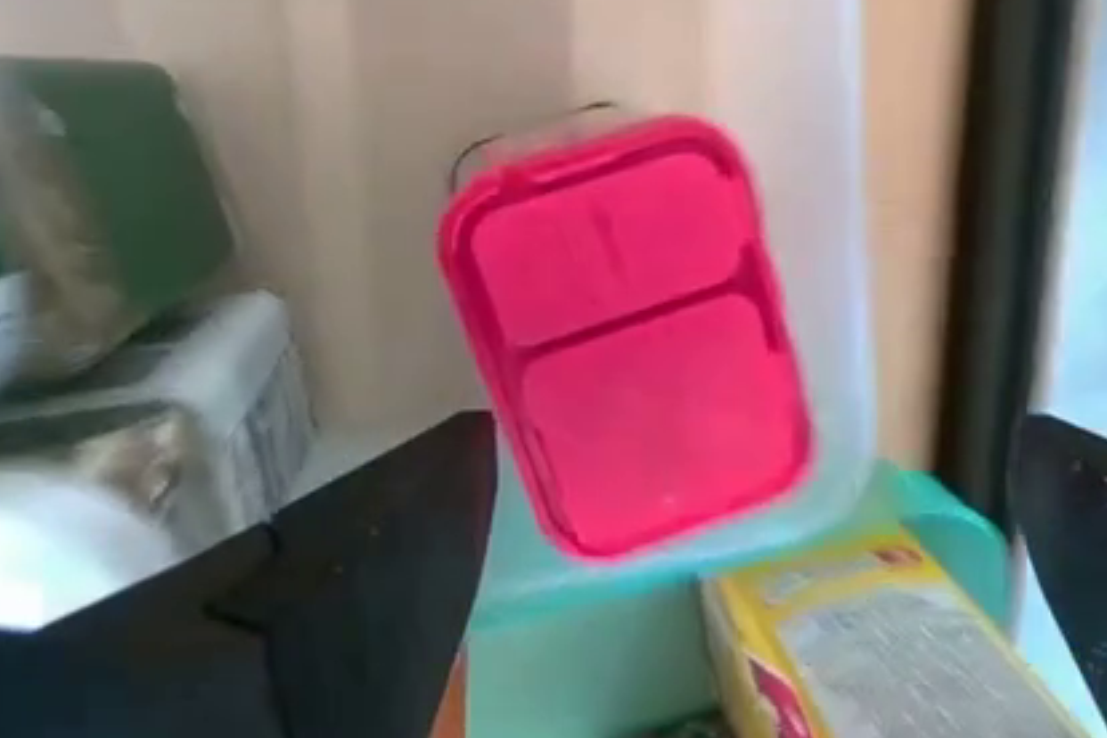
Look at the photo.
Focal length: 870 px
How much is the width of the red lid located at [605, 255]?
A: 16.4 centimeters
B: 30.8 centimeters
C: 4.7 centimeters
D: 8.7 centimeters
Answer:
C
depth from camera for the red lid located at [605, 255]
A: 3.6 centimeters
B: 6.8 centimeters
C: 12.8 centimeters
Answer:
C
